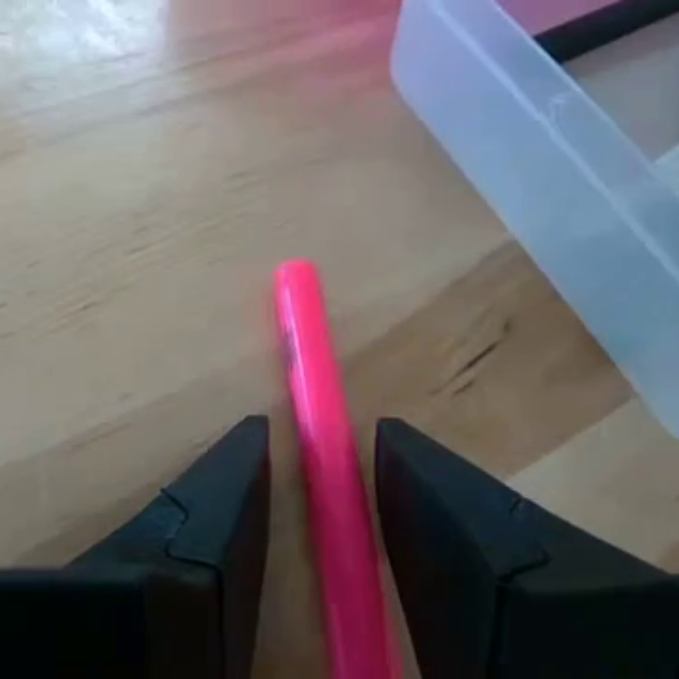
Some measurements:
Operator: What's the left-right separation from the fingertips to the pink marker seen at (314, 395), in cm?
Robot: left: 0.3
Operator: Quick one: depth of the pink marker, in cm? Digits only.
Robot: 10.4
